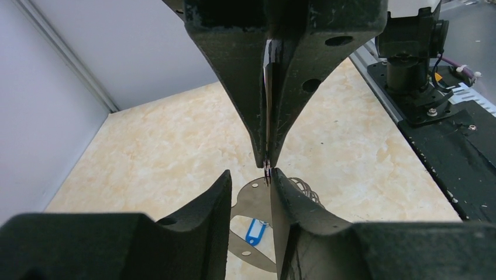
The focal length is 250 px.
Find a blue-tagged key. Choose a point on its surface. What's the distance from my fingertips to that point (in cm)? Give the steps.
Where the fingertips would meet: at (252, 172), depth ≈ 14.9 cm
Blue-tagged key: at (257, 227), depth ≈ 35.0 cm
Forward = object depth - fingertip depth = 35.0 - 14.9 = 20.1 cm
Right of the fingertips ≈ 0.8 cm
Down from the fingertips ≈ 10.2 cm
Total distance = √(forward² + right² + down²) = √(20.1² + 0.8² + 10.2²) = 22.6 cm
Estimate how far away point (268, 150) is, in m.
0.147
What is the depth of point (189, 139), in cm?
55.5
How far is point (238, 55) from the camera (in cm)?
7.7
